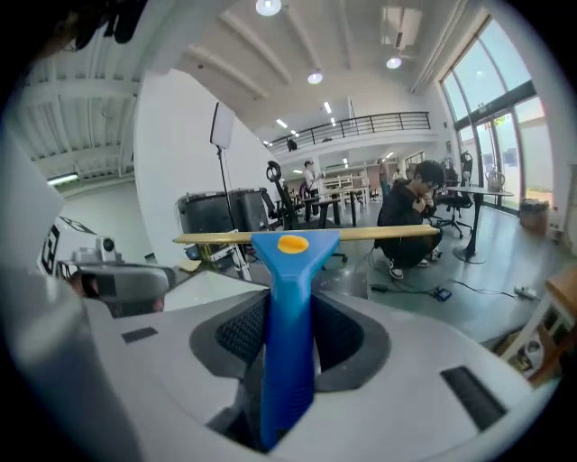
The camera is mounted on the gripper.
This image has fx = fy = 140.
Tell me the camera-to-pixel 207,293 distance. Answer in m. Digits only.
0.43
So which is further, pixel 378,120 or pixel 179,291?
pixel 378,120
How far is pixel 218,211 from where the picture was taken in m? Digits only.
1.57
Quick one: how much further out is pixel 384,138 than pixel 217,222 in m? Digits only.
2.37
